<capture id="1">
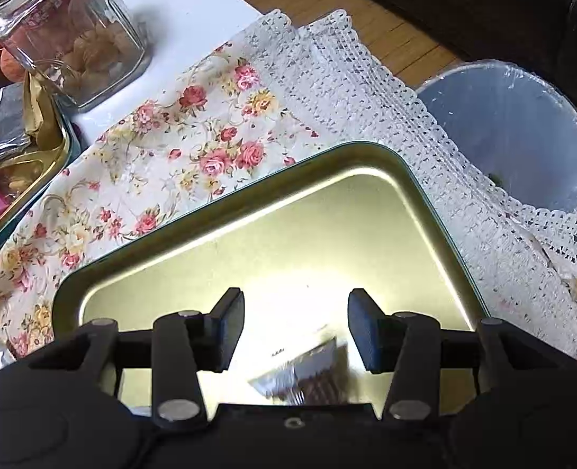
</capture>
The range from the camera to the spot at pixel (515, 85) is 356 mm.
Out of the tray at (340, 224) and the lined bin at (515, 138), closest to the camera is the tray.
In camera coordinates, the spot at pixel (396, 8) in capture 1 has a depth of 737 mm.
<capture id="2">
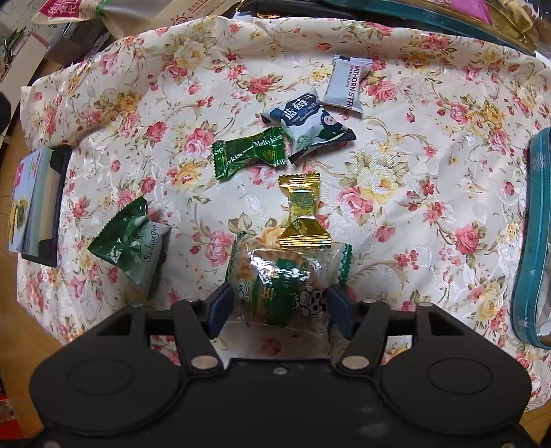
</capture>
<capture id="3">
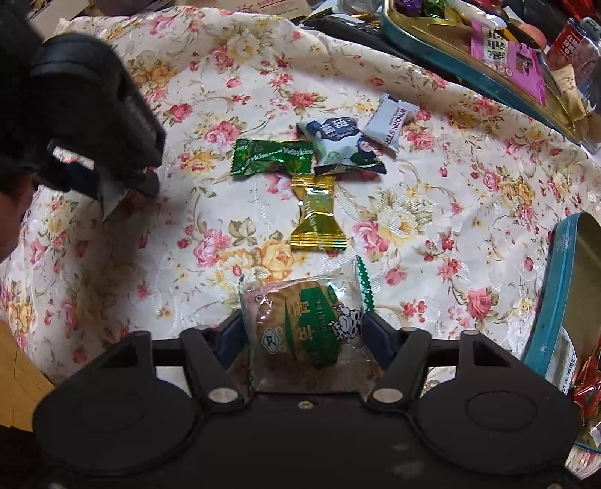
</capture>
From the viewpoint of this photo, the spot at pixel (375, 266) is 180 mm away.
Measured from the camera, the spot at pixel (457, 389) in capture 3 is 54 mm away.
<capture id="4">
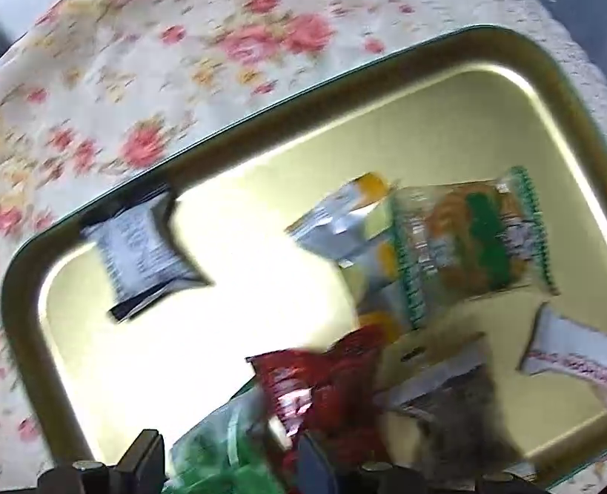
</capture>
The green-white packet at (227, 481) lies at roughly 233 mm from the camera.
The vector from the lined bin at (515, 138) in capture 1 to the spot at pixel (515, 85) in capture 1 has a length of 65 mm.
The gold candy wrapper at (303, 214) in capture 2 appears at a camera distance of 170 mm.
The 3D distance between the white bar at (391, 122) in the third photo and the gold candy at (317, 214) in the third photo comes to 106 mm.
